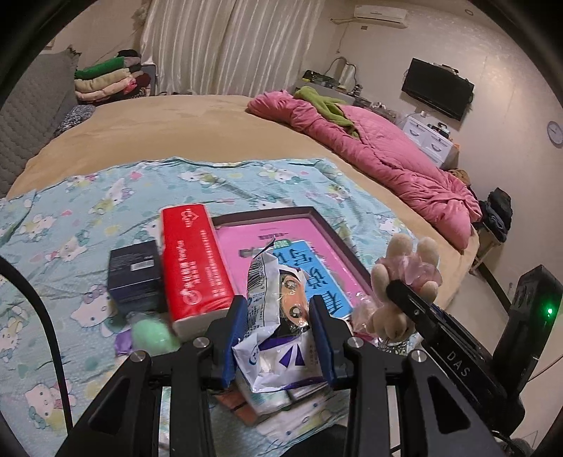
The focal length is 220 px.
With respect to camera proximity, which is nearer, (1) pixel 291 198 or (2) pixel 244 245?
(2) pixel 244 245

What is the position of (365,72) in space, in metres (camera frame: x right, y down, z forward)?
(1.148, -2.315, 2.023)

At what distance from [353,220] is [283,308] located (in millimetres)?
441

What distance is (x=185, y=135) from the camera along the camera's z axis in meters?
0.66

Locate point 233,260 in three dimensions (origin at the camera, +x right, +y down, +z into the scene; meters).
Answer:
(-0.073, 0.023, 0.338)

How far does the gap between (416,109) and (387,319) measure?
2600 mm

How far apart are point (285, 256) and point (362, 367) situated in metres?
0.31

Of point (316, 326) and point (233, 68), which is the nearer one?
point (316, 326)

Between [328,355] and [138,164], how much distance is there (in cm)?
60.9

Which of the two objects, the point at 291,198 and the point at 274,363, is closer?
the point at 274,363

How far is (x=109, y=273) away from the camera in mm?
208

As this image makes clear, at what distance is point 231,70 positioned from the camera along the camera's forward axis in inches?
79.41

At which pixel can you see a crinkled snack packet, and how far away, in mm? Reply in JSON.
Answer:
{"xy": [278, 316], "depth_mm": 104}

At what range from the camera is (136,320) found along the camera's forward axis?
0.604 feet

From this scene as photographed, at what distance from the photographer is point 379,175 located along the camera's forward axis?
0.74 m

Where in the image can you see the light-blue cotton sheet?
(88, 218)

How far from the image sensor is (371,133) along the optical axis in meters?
0.90

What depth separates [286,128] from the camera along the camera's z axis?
953mm

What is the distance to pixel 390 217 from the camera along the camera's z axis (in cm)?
56.5
